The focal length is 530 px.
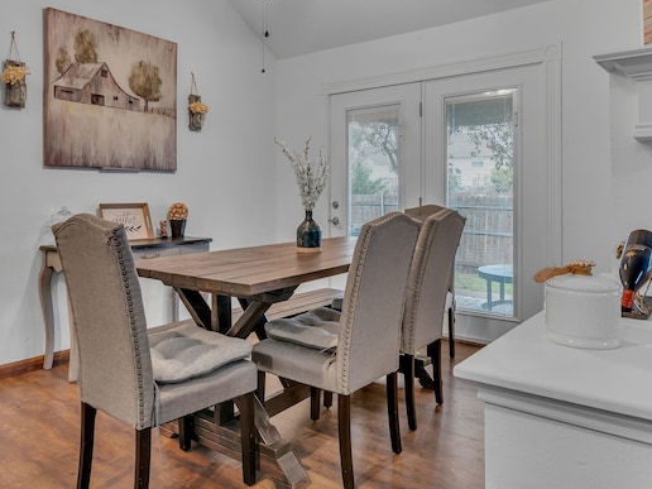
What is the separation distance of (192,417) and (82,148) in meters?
2.11

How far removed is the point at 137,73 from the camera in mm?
3784

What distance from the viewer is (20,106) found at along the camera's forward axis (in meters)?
3.16

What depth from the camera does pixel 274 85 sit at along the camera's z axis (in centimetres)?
504

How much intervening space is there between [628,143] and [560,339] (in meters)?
0.89

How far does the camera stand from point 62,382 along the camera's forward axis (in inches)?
122

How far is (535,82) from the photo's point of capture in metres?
3.67

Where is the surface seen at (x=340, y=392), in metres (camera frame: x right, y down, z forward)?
(0.05, 0.55, 1.97)

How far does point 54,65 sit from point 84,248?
225 centimetres

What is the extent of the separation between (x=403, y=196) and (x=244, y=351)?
2.61m

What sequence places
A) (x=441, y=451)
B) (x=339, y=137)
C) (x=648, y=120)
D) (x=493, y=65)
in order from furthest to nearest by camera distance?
(x=339, y=137)
(x=493, y=65)
(x=441, y=451)
(x=648, y=120)

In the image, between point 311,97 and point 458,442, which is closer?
point 458,442

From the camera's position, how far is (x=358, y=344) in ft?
6.55

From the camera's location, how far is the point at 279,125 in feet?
16.5

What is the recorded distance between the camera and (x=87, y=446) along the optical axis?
182 cm

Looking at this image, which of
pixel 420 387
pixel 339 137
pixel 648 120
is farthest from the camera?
pixel 339 137

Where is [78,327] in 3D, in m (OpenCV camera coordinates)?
(-0.86, 0.29, 1.81)

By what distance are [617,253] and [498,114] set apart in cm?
252

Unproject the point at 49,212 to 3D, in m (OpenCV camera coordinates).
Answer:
(-1.78, -0.20, 3.36)

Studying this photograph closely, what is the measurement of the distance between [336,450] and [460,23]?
3132mm

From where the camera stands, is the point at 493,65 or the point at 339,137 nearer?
the point at 493,65

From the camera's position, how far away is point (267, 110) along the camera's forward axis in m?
4.95

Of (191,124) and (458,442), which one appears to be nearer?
(458,442)
